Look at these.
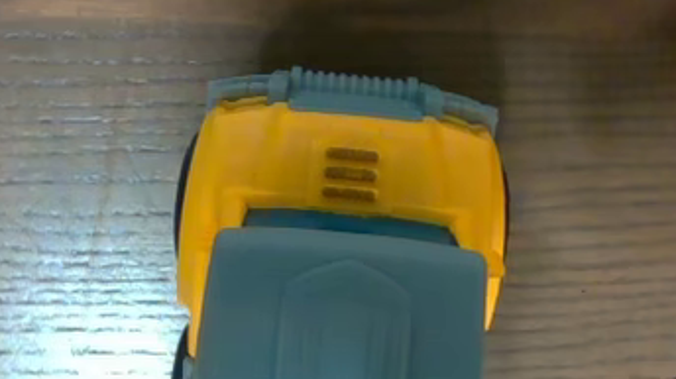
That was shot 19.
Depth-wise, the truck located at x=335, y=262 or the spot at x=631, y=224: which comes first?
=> the truck located at x=335, y=262
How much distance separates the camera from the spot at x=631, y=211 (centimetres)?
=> about 15.1cm
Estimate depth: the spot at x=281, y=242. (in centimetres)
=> about 8.6cm
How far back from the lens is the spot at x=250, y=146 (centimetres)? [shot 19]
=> about 10.6cm
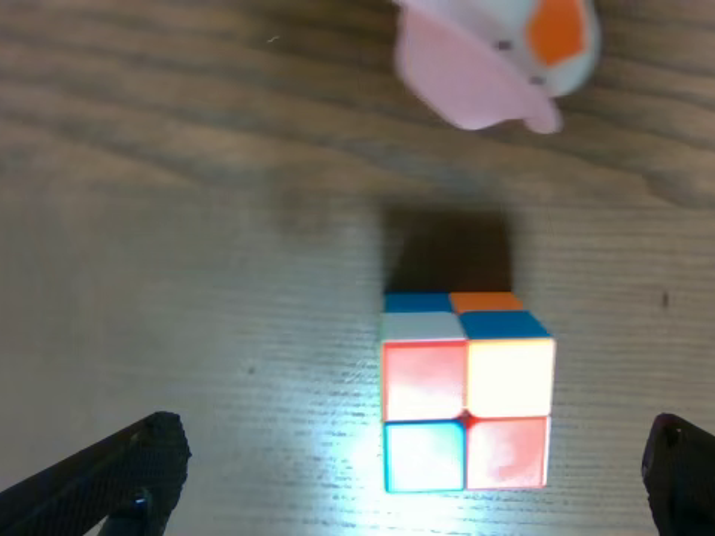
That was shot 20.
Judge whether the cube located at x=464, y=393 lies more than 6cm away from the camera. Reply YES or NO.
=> YES
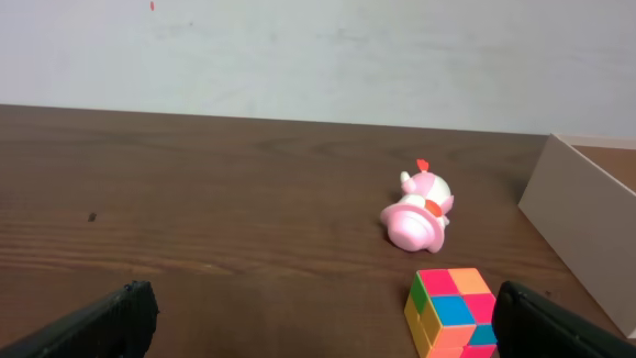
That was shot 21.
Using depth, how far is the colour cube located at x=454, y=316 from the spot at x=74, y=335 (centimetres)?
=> about 22.8cm
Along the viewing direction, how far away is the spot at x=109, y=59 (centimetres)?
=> about 54.7cm
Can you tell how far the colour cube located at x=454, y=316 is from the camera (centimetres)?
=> about 23.9cm
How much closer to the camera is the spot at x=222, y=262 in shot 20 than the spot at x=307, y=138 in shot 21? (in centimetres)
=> 37.1cm
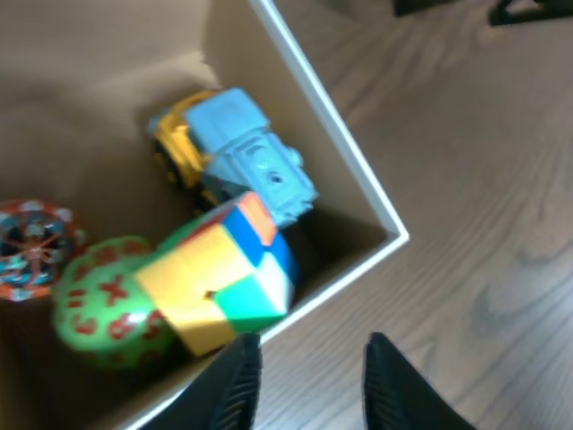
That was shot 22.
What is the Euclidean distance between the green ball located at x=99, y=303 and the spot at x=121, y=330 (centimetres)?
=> about 1.5cm
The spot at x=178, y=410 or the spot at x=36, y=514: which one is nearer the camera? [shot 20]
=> the spot at x=36, y=514
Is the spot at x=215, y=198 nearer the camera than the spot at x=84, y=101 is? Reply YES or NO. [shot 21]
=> YES
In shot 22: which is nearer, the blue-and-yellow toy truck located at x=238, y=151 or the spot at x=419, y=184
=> the blue-and-yellow toy truck located at x=238, y=151
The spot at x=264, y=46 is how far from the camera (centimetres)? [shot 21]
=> about 54.7cm
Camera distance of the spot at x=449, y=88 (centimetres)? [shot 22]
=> about 37.3cm
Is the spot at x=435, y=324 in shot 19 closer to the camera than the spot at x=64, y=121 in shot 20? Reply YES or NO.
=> YES
